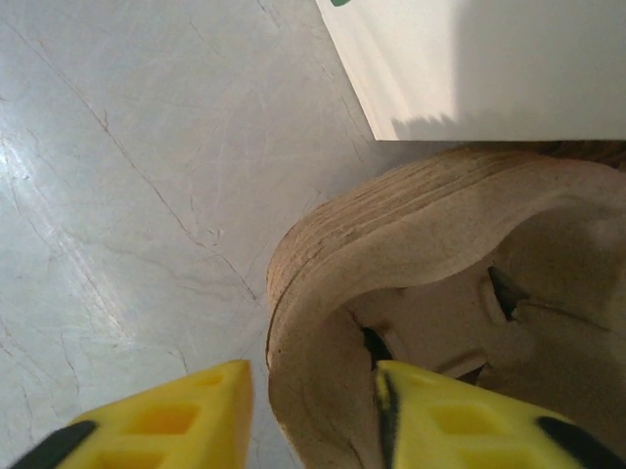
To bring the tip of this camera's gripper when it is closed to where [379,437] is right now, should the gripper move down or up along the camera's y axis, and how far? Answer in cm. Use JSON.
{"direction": "down", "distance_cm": 2.0}

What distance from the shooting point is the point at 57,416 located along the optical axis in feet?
0.606

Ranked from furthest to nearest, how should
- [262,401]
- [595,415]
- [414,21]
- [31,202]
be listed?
[262,401] → [31,202] → [595,415] → [414,21]

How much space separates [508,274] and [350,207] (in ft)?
0.197

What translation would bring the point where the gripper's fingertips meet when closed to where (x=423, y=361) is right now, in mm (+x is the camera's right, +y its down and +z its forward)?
(39, 9, 42)

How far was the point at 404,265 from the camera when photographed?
0.083 m

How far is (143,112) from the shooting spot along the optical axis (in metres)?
0.156

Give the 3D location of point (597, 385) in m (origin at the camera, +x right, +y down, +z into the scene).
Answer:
(0.083, 0.043, 0.110)

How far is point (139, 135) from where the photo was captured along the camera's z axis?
0.519ft

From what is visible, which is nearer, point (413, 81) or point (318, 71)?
point (413, 81)

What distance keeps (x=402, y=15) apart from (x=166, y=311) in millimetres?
153

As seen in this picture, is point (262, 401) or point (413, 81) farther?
point (262, 401)

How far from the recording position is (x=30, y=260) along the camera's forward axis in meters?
0.165

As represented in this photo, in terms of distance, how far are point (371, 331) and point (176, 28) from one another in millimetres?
137

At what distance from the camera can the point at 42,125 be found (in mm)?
153

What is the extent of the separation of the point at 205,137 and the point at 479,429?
0.141 m

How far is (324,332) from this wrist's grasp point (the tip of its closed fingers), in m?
0.012

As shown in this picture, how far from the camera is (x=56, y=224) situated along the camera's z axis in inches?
6.41

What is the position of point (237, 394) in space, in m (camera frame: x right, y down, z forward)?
(-0.015, 0.033, 0.079)

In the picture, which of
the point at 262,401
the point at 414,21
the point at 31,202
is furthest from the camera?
the point at 262,401

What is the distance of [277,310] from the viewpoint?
94 millimetres

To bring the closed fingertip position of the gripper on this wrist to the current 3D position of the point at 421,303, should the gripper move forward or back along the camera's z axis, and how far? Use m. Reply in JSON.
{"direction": "forward", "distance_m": 0.036}

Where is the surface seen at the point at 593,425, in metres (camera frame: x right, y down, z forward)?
(0.082, 0.055, 0.110)

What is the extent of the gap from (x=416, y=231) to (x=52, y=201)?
6.02 inches

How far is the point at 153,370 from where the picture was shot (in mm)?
185

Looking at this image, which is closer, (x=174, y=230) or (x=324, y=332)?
(x=324, y=332)
